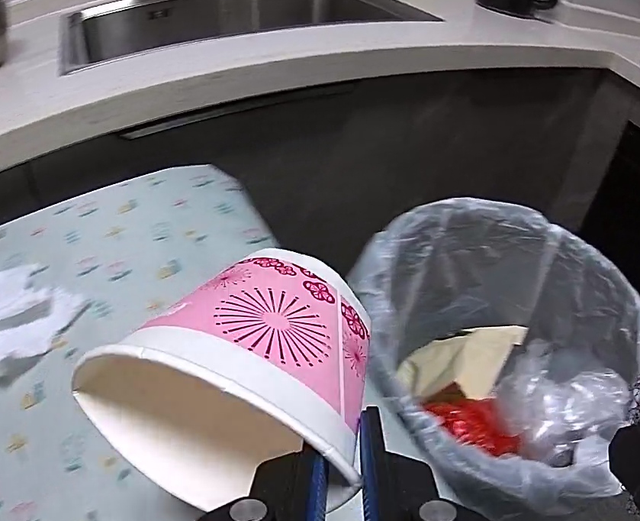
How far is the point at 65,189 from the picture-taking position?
18.17 inches

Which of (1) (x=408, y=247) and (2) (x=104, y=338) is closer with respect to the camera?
(2) (x=104, y=338)

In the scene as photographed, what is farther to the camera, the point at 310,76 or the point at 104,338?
the point at 310,76

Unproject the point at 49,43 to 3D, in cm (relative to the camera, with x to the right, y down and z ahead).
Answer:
(-41.9, -34.1, 58.4)

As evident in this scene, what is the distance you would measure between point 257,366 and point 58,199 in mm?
462

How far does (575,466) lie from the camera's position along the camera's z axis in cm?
23.0

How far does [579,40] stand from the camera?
0.757 metres

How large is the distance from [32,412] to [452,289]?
1.255ft

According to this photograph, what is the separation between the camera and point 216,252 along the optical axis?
353mm

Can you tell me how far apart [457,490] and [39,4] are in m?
1.032

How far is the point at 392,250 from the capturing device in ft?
1.129

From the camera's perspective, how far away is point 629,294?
1.096 feet

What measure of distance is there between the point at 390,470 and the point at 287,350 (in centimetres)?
4.3

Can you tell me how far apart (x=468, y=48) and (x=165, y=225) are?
48.7 centimetres

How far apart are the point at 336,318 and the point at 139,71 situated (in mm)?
443

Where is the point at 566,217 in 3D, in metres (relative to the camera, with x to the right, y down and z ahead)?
(0.596, -0.114, 1.030)

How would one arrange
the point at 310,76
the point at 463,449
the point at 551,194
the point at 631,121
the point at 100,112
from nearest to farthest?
the point at 463,449
the point at 100,112
the point at 310,76
the point at 631,121
the point at 551,194

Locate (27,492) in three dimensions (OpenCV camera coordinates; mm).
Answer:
(-171, 128, 208)

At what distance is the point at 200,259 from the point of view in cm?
34.8

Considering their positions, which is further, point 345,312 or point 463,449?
point 463,449

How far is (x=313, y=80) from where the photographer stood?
525 mm

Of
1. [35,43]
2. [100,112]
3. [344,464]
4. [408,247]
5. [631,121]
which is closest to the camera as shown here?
[344,464]

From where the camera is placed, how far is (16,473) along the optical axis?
0.215 metres
